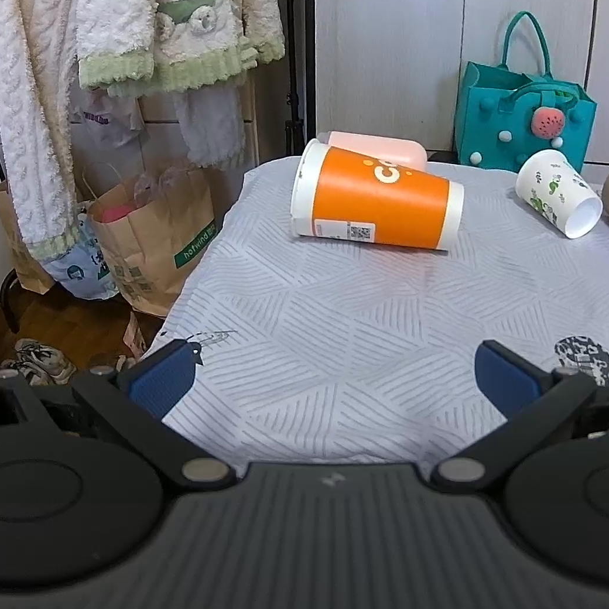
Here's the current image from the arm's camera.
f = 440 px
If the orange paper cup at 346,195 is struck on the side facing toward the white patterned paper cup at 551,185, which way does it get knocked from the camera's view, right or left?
left
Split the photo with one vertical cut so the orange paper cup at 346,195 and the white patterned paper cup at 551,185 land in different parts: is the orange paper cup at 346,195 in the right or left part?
left
